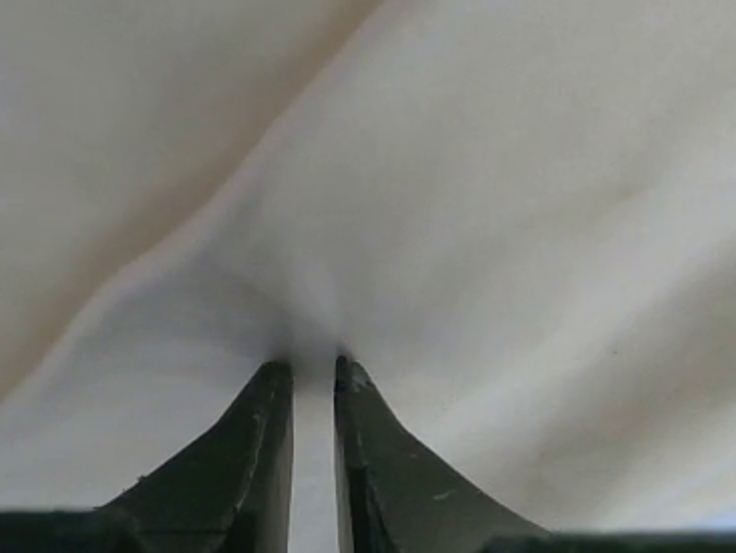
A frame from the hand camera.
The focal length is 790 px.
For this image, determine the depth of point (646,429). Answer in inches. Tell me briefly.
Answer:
About 6.5 in from the camera.
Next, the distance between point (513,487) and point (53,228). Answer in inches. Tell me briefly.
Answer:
approx 4.4 in
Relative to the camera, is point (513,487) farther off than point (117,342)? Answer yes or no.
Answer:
yes
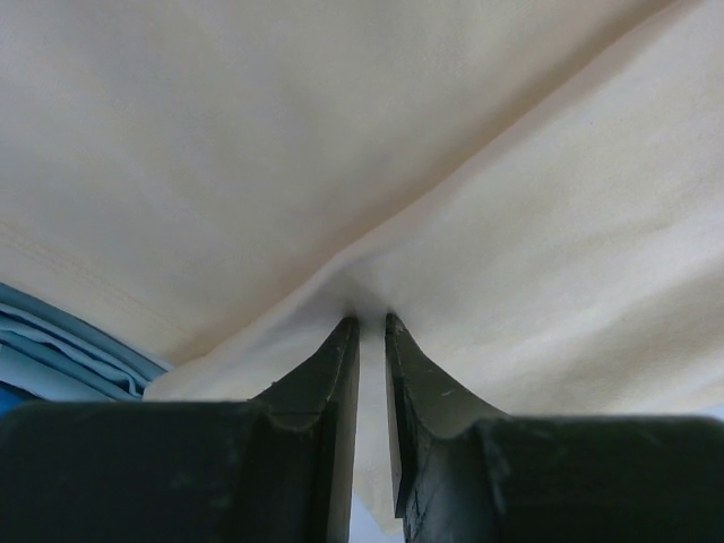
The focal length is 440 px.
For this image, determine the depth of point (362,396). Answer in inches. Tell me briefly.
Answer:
About 7.0 in from the camera.
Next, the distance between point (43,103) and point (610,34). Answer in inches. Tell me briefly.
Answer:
approx 5.1 in
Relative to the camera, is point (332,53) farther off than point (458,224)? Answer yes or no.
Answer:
no
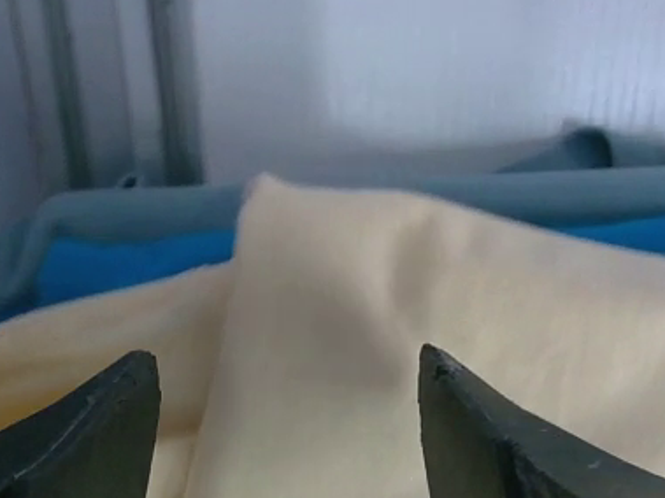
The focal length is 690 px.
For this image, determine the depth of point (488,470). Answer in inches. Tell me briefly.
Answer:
About 3.7 in from the camera.
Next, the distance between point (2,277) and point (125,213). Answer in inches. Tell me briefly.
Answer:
approx 1.6 in
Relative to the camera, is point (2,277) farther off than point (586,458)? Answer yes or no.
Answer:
yes
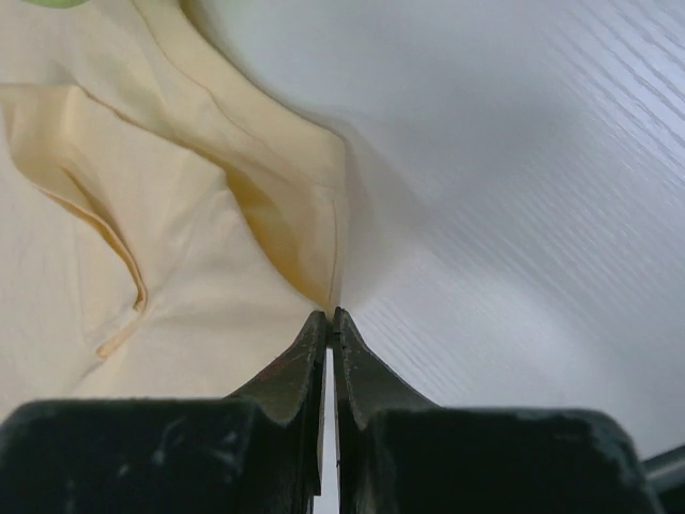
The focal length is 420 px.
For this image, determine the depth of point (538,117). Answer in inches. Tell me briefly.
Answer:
About 6.7 in from the camera.
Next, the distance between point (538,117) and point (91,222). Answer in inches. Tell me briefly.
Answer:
approx 9.8 in
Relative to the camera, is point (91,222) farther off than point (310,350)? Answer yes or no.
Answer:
yes
